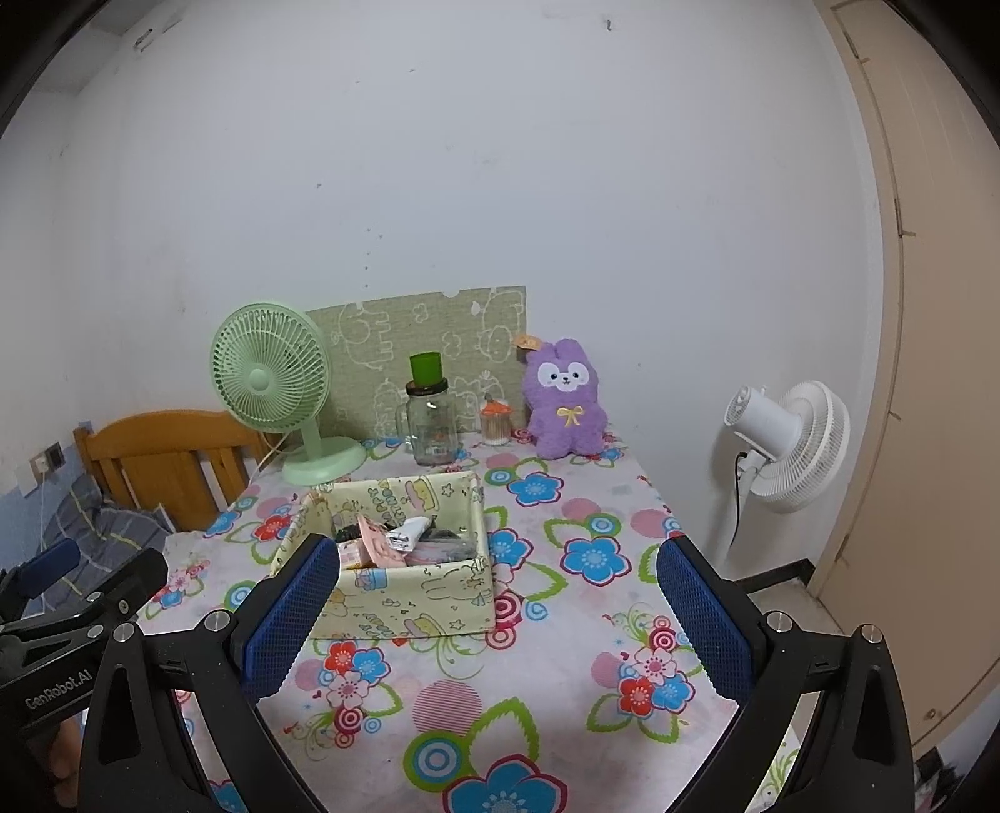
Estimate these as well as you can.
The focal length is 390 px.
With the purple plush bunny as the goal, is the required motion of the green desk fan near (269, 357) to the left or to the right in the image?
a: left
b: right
b

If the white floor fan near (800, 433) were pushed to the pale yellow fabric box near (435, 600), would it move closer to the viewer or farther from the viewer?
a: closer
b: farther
a

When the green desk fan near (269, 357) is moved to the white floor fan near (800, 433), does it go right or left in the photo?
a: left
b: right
b

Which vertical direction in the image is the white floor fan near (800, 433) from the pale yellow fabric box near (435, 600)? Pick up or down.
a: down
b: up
b

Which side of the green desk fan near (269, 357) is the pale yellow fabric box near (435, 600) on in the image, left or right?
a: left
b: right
b

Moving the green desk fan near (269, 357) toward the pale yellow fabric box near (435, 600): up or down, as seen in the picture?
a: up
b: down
b

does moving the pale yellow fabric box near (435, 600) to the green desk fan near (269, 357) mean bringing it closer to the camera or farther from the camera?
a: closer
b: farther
b

